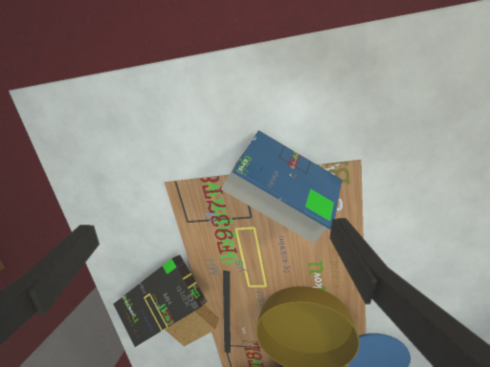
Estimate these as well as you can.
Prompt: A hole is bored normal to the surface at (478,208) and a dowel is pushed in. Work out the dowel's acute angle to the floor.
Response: roughly 90°

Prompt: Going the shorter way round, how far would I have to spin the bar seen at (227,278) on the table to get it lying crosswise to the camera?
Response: roughly 89°

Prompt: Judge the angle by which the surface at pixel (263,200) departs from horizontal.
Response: roughly 0°

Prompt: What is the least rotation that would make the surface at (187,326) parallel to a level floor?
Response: roughly 0°

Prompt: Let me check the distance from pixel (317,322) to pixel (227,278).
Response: roughly 15.3 centimetres

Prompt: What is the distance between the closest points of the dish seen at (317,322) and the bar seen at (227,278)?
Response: roughly 5.0 centimetres

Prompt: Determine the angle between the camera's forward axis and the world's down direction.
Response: roughly 25°

